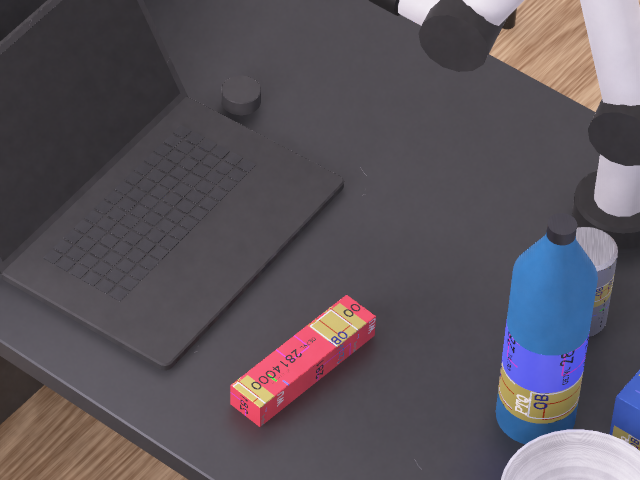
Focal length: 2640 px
What's the 3D distance the bottle at (546, 334) to the box at (302, 360)?
A: 0.65 meters
B: 0.30 meters
B

how far is the spot at (477, 316) from the spot at (274, 165) in real life
A: 0.56 meters
B: 0.32 meters
B

Tell me how far into the scene the bottle at (546, 334) sits, measured from the camera.
A: 2.73 meters
B: 1.41 meters
A

How far is the box at (302, 360) from where the picture was taken?
A: 1.41 meters
B: 2.90 meters
C: 5.97 meters
D: 0.68 meters
B

